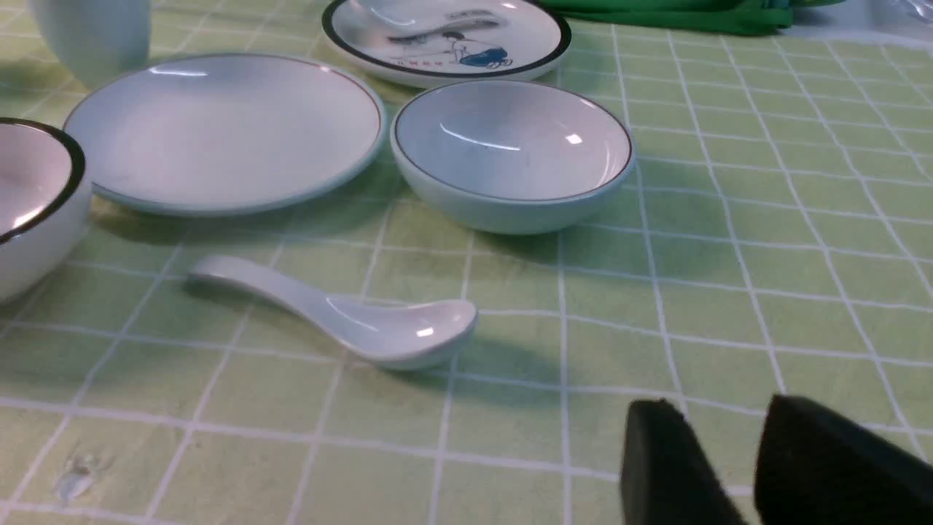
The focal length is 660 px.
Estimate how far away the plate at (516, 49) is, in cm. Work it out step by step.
Actual size ≈ 17.5 cm
Edges: (331, 43), (569, 43)
Size in the image = 569 - 331 = 238 px
Distance from the camera = focal length × actual size / size in the image = 660 × 17.5 / 238 = 48.5 cm
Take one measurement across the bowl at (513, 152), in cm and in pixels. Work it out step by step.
Actual size ≈ 12.4 cm
Edges: (394, 156), (633, 156)
Size in the image = 633 - 394 = 239 px
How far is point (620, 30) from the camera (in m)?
0.586
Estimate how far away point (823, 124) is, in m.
0.482
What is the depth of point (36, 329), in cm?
28.4
